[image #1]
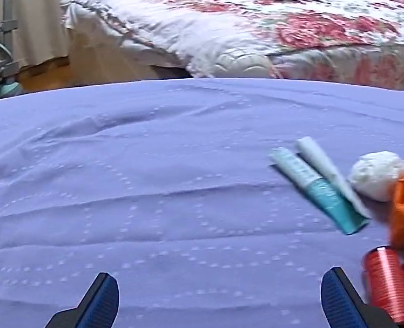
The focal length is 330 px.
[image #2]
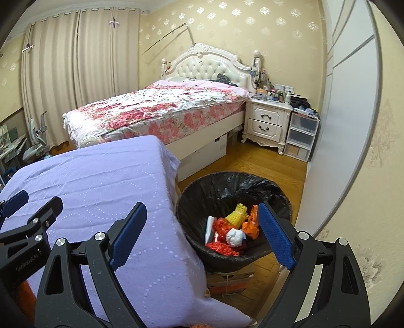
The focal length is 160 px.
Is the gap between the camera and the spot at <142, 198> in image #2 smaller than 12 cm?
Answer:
no
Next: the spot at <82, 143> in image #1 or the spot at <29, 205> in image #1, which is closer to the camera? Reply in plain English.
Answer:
From the camera's viewpoint, the closer of the spot at <82, 143> in image #1 and the spot at <29, 205> in image #1 is the spot at <29, 205> in image #1.
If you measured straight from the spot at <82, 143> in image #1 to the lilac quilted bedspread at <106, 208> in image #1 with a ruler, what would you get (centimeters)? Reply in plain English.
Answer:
The distance from the spot at <82, 143> in image #1 to the lilac quilted bedspread at <106, 208> in image #1 is 10.6 cm.
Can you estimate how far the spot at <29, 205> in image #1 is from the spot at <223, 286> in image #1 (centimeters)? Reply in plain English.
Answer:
A string stretched from the spot at <223, 286> in image #1 to the spot at <29, 205> in image #1 would measure 17.2 cm.
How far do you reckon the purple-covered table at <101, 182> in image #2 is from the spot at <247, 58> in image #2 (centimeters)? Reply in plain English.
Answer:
The 3D distance between the purple-covered table at <101, 182> in image #2 and the spot at <247, 58> in image #2 comes to 221.7 cm.
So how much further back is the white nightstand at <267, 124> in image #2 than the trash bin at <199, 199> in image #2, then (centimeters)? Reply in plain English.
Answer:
The offset in depth of the white nightstand at <267, 124> in image #2 relative to the trash bin at <199, 199> in image #2 is 117.3 cm.
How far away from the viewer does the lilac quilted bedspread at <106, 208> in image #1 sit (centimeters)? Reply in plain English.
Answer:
The lilac quilted bedspread at <106, 208> in image #1 is at a depth of 24.0 cm.
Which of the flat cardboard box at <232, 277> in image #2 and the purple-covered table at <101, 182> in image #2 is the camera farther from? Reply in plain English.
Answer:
Seen from the camera, of the flat cardboard box at <232, 277> in image #2 and the purple-covered table at <101, 182> in image #2 the further one is the flat cardboard box.
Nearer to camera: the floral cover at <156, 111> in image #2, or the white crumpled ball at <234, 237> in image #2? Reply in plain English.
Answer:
Between the floral cover at <156, 111> in image #2 and the white crumpled ball at <234, 237> in image #2, the one that comes first in depth is the white crumpled ball.
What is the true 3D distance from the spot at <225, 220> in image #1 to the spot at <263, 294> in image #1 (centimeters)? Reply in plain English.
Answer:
Between the spot at <225, 220> in image #1 and the spot at <263, 294> in image #1, the distance is 6.3 cm.
